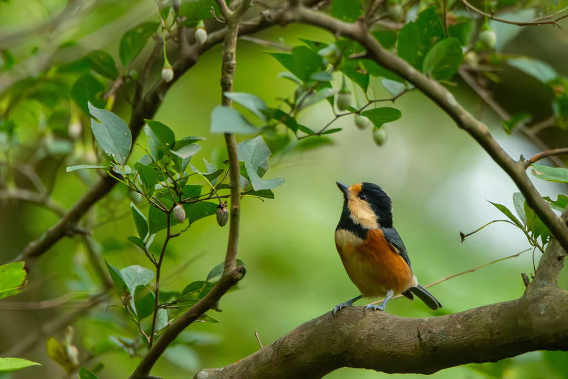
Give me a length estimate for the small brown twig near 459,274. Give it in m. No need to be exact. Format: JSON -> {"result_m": 0.12}
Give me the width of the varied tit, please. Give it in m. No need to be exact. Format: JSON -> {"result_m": 0.05}
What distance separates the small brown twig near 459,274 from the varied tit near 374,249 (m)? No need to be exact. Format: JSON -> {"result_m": 0.09}
